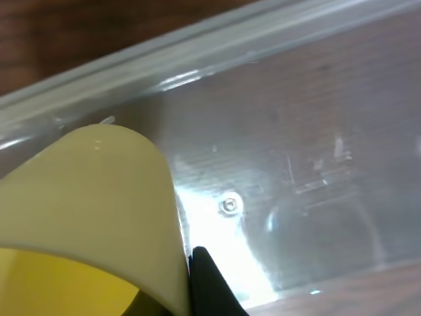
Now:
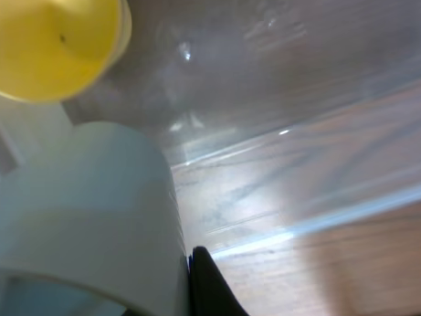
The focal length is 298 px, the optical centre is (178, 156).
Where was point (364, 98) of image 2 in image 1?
[396, 257]
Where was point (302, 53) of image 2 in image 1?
[335, 214]
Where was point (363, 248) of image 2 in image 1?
out of view
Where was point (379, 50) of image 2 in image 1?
[414, 214]
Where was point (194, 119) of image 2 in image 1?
hidden
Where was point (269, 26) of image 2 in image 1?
[302, 187]
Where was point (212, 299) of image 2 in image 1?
on the gripper
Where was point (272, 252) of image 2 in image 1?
out of view
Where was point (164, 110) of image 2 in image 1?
hidden
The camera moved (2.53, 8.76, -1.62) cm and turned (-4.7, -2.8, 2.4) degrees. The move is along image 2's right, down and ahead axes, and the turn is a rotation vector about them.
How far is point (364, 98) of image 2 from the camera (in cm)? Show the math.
Same point in image 1: (396, 257)
Lens distortion: small
Without the rotation = (396, 257) rotated by (4.7, 2.8, -2.4) degrees = (417, 224)
Shift in y = 224 - 98 = 126 px
Pixels from centre = 224 - 156 = 68 px
Depth = (focal length * move down - pixels from centre * move ahead) / shift = (298 * 8.76 - 68 * (-1.62)) / 126 = (2610.48 - (-110.16)) / 126 = 2720.64 / 126 = 21.6 cm
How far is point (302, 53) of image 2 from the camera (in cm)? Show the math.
Same point in image 1: (335, 214)
Lens distortion: small
Without the rotation = (335, 214) rotated by (4.7, 2.8, -2.4) degrees = (354, 183)
Shift in y = 183 - 53 = 130 px
Pixels from centre = 183 - 156 = 27 px
Depth = (focal length * move down - pixels from centre * move ahead) / shift = (298 * 8.76 - 27 * (-1.62)) / 130 = (2610.48 - (-43.74)) / 130 = 2654.22 / 130 = 20.4 cm
